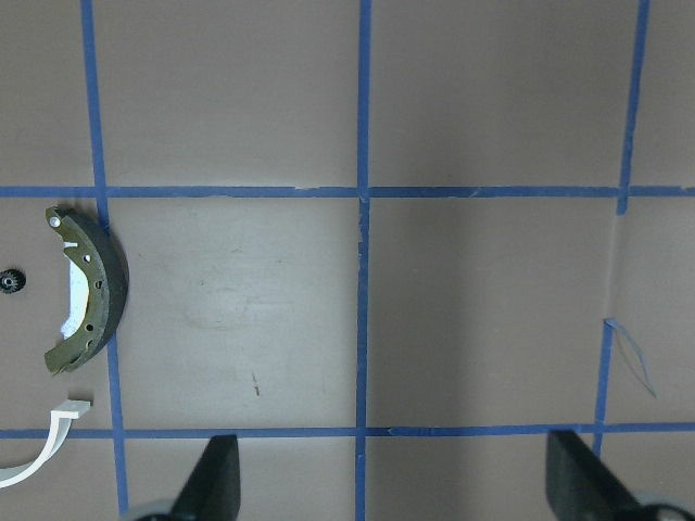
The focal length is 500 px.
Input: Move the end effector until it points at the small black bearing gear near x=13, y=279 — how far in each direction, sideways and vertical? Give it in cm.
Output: left: 32.4, then up: 0.8
